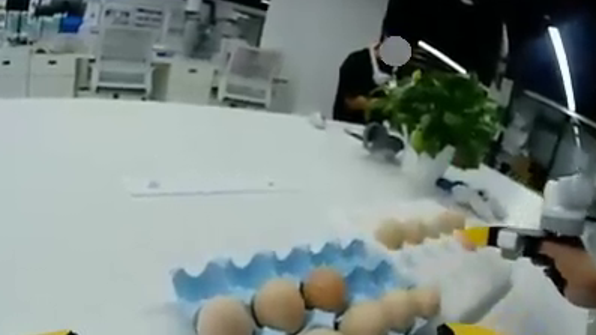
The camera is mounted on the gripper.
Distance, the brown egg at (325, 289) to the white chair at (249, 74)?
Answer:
109.9in
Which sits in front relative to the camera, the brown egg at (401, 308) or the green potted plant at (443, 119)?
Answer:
the brown egg
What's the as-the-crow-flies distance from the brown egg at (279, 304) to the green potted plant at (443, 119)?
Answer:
26.6in
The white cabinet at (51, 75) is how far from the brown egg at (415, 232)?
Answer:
97.7in
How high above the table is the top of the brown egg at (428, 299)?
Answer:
2.0in
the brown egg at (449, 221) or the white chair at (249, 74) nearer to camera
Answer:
the brown egg
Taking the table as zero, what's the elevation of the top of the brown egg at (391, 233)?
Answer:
2.1in
